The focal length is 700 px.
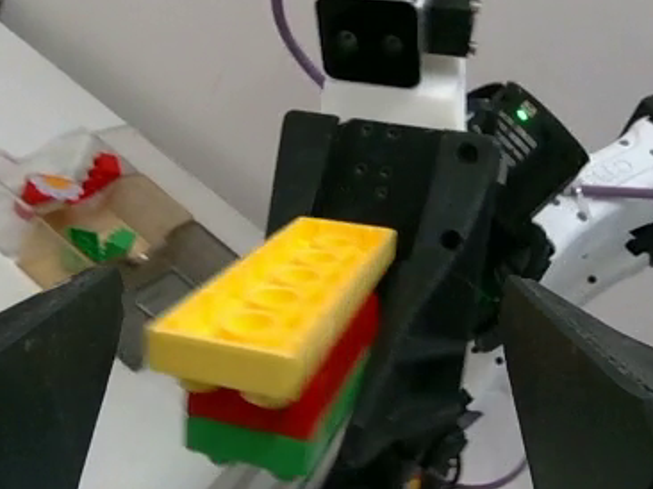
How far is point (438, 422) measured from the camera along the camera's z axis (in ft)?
0.806

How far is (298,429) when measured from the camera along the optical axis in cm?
15.4

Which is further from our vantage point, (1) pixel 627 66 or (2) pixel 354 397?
(1) pixel 627 66

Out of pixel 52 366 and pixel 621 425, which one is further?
pixel 52 366

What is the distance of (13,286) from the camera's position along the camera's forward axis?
0.625 meters

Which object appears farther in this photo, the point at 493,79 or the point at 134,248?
the point at 493,79

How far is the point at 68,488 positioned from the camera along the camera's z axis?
0.126 meters

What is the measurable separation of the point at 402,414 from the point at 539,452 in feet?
0.327

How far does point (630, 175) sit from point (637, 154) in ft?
0.078

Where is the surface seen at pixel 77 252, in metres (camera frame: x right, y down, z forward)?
(-0.215, 0.007, 0.609)

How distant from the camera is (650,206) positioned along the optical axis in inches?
19.06

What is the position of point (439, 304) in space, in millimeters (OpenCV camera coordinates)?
(38, 20, 237)

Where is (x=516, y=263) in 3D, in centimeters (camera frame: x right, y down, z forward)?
(10.2, 1.0, 37.6)

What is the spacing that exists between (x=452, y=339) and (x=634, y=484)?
16.4cm

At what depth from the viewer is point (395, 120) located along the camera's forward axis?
27.8 centimetres

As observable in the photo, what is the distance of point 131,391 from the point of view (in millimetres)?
611

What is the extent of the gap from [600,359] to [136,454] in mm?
530

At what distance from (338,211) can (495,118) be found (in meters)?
0.105

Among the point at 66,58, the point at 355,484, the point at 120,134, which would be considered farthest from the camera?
the point at 66,58

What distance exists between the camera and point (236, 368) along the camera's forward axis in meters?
0.138

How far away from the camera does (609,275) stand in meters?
0.552

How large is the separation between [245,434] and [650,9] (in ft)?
2.353

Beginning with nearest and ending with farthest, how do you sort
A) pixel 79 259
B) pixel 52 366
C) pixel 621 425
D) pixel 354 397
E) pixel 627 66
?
pixel 621 425, pixel 52 366, pixel 354 397, pixel 79 259, pixel 627 66
